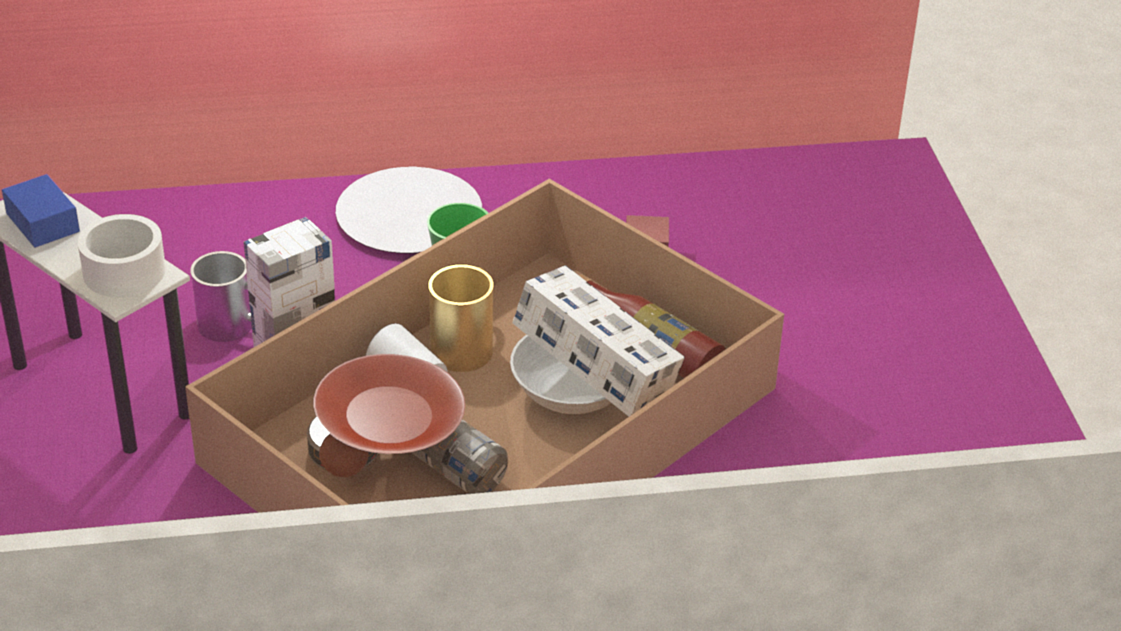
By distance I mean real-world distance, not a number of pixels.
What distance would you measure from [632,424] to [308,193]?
75.0 cm

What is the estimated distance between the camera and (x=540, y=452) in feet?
7.696

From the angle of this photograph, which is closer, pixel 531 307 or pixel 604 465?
pixel 604 465

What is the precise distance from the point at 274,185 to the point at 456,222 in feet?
1.045

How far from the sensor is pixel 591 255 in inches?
101.90

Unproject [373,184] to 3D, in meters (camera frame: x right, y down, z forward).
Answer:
(-0.264, -0.185, 2.757)

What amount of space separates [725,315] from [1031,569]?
0.620 m

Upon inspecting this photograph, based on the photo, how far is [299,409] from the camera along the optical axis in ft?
7.859

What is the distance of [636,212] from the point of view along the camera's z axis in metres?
2.738

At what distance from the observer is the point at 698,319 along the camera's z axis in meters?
2.489

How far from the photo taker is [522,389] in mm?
2434

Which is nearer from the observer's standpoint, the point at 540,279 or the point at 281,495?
the point at 281,495

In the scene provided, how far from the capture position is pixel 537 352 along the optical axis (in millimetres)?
2449

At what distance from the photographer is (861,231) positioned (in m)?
2.716

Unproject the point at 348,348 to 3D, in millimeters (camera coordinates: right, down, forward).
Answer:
(-264, 41, 2428)

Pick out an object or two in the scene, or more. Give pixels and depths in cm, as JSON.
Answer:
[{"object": "block", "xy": [41, 211], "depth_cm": 226.8}]

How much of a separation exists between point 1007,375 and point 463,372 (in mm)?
692

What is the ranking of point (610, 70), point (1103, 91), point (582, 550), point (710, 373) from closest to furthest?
point (582, 550) < point (710, 373) < point (610, 70) < point (1103, 91)
